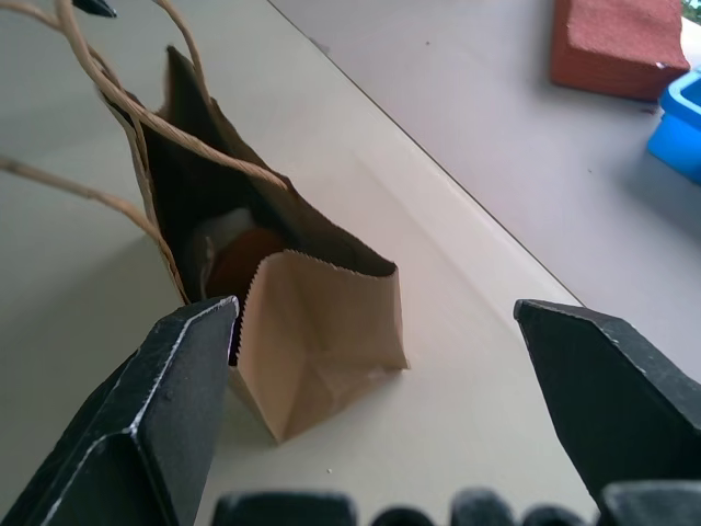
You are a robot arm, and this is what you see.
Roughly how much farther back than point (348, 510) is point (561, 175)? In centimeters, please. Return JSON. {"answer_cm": 30.0}
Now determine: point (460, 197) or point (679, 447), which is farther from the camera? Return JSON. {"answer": "point (460, 197)"}
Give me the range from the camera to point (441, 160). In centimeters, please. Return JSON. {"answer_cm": 36.1}
